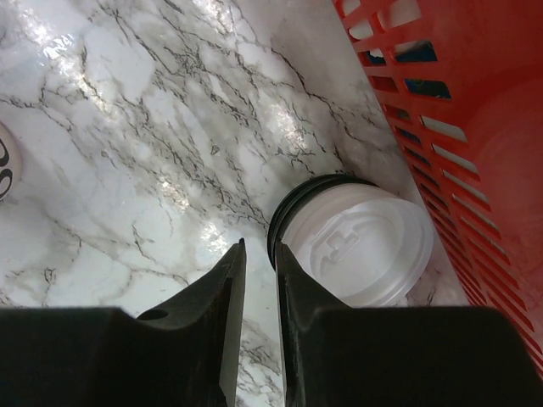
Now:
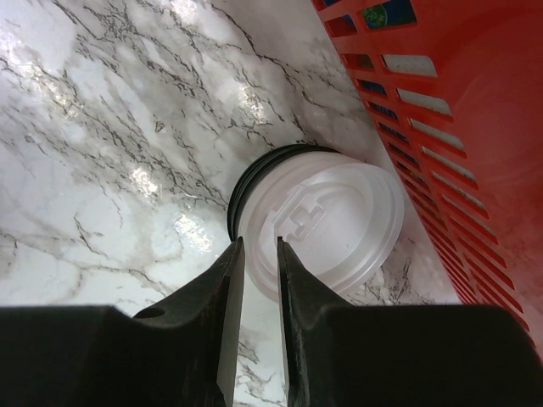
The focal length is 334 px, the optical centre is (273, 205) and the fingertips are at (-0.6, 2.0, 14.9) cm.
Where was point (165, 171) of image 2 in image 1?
[215, 190]
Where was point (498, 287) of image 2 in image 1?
[518, 327]
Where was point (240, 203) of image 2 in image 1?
[282, 224]
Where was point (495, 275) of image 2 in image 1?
[515, 315]
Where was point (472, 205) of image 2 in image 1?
[495, 250]
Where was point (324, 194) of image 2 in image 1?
[359, 223]
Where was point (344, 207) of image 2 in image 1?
[376, 235]
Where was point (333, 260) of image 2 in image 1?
[361, 283]
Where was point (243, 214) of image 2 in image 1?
[284, 235]
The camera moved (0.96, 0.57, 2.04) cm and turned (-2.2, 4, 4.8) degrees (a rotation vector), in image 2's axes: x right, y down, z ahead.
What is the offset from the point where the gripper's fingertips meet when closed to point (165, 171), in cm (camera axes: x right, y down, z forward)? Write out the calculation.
Same point in image 1: (215, 190)
Lens distortion: small
Corrected for the turn = (215, 190) rotated by (2.2, -4, -4.8) degrees = (189, 183)
Disparity in x = 189 - 165 = 24 px
Pixels from centre = 189 - 273 = -84 px
Depth = (focal length × move right - pixels from centre × move ahead) / disparity = (334 × 0.96 - (-84) × 2.04) / 24 = (320.64 - (-171.36)) / 24 = 492 / 24 = 20.5 cm
Right of the camera = (x - centre x) × depth / focal length = (165 - 273) × 20.5 / 334 = -6.6 cm
Down from the camera = (y - centre y) × depth / focal length = (171 - 205) × 20.5 / 334 = -2.1 cm
Offset = (right, down, depth) - fingertips = (-6.6, -2.1, 20.5) - (-0.6, 2.0, 14.9) = (-6.0, -4.1, 5.6) cm
Between the fingers? no
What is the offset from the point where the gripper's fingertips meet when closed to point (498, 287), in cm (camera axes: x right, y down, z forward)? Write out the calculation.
Same point in image 1: (518, 327)
Lens distortion: small
Corrected for the turn = (518, 327) rotated by (2.2, -4, -4.8) degrees = (489, 289)
Disparity in x = 489 - 498 = -9 px, too small to triangulate
Estimated depth ≈ 16.7 cm
Right of the camera ≈ 11.4 cm
Down from the camera ≈ 4.2 cm
Offset = (right, down, depth) - fingertips = (11.4, 4.2, 16.7) - (-0.6, 2.0, 14.9) = (12.0, 2.2, 1.8) cm
Between the fingers? no
